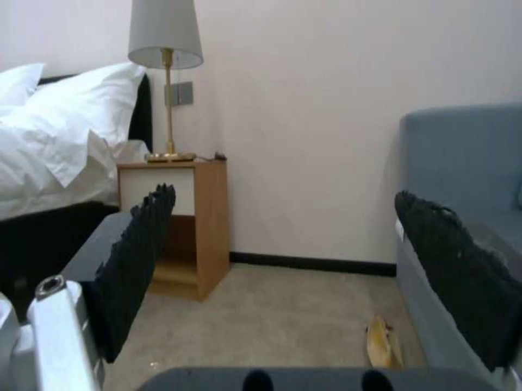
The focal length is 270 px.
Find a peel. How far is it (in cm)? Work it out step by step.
Position in the image: (383, 342)
Endpoints: (366, 345), (398, 339)
Apparent span = √((398 - 366)² + (345 - 339)²) = 33 px
Physical span ≈ 10.2 cm
Depth = focal length × physical span / apparent span = 270 × 10.2 / 33 = 83.5 cm
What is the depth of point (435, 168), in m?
1.026
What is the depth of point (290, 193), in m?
1.343
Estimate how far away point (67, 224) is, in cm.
102.0
